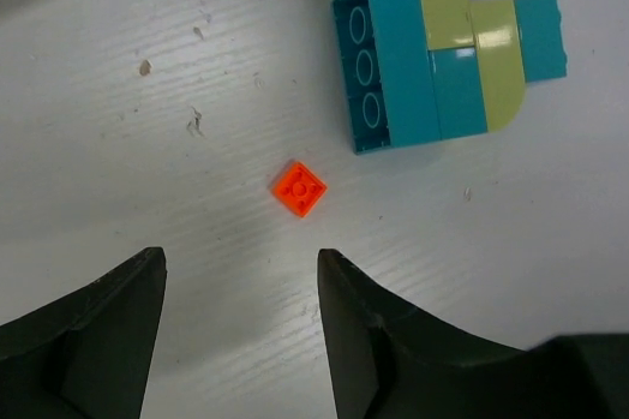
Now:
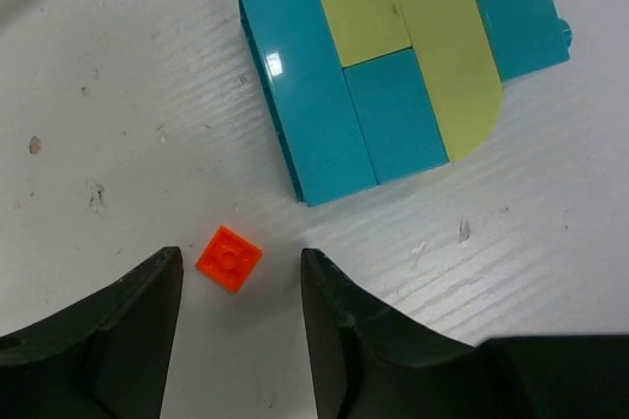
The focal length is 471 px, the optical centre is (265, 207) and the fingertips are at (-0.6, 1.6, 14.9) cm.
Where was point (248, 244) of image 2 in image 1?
[316, 179]
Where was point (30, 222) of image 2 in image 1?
[130, 135]
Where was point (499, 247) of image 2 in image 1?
[487, 212]
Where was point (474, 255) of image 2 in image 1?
[470, 214]
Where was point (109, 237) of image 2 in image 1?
[200, 158]
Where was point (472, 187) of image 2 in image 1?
[478, 163]
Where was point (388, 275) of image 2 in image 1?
[410, 222]
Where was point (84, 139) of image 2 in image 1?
[190, 71]
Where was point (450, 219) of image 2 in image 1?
[460, 184]
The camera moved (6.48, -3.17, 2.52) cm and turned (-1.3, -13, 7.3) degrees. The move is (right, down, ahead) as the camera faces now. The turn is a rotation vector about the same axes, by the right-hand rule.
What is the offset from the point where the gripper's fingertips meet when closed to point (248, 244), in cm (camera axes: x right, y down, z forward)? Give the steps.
Same point in image 1: (316, 179)
Lens distortion: small
With the camera's turn undone = (316, 179) rotated by (1.3, 13, -7.3) degrees = (424, 153)
Parallax in x = 424 - 248 = 176 px
Pixels from centre = 424 - 265 = 159 px
Depth = (focal length * move right - pixels from centre * move ahead) / parallax = (471 * 6.48 - 159 * 2.52) / 176 = (3052.08 - 400.68) / 176 = 2651.4 / 176 = 15.1 cm
Right of the camera = (x - centre x) * depth / focal length = (248 - 265) * 15.1 / 471 = -0.5 cm
Down from the camera = (y - centre y) * depth / focal length = (244 - 207) * 15.1 / 471 = 1.2 cm
From the fingertips = (right, down, depth) - fingertips = (-0.5, 1.2, 15.1) - (-0.6, 1.6, 14.9) = (0.1, -0.4, 0.2) cm
Between the fingers? yes
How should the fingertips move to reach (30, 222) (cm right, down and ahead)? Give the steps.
Same point in image 1: (130, 135)
Lens distortion: small
With the camera's turn undone = (130, 135) rotated by (1.3, 13, -7.3) degrees = (232, 138)
Parallax in x = 232 - 30 = 202 px
Pixels from centre = 232 - 265 = -33 px
Depth = (focal length * move right - pixels from centre * move ahead) / parallax = (471 * 6.48 - (-33) * 2.52) / 202 = (3052.08 - (-83.16)) / 202 = 3135.24 / 202 = 15.5 cm
Right of the camera = (x - centre x) * depth / focal length = (30 - 265) * 15.5 / 471 = -7.7 cm
Down from the camera = (y - centre y) * depth / focal length = (222 - 207) * 15.5 / 471 = 0.5 cm
From the fingertips = (right, down, depth) - fingertips = (-7.7, 0.5, 15.5) - (-0.6, 1.6, 14.9) = (-7.1, -1.1, 0.6) cm
Between the fingers? no
